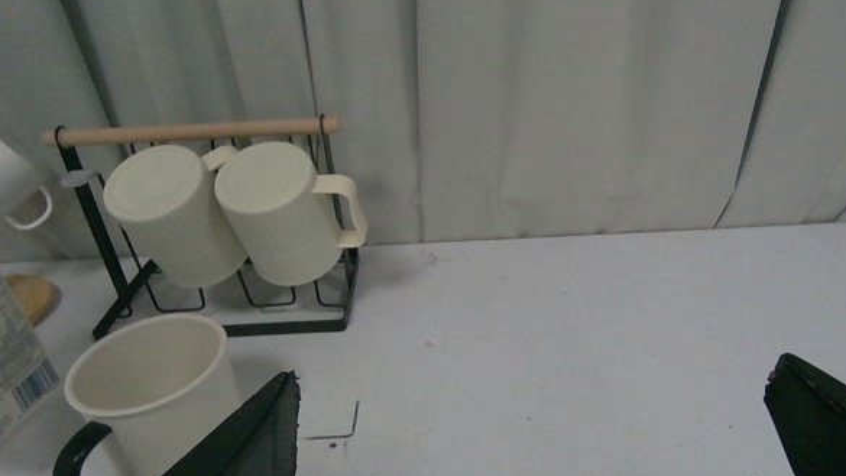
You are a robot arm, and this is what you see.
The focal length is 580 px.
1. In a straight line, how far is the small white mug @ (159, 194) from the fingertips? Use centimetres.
39.3cm
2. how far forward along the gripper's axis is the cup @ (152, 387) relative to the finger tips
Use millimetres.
227mm
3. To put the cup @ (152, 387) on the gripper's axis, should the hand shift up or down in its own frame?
down
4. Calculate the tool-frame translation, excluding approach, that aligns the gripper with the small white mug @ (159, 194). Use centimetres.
22.9cm to the left, 10.6cm down
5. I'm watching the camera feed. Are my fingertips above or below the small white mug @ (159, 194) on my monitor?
below
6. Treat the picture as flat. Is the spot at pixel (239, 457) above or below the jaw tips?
below
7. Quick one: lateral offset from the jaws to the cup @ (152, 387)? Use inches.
9.1in to the left
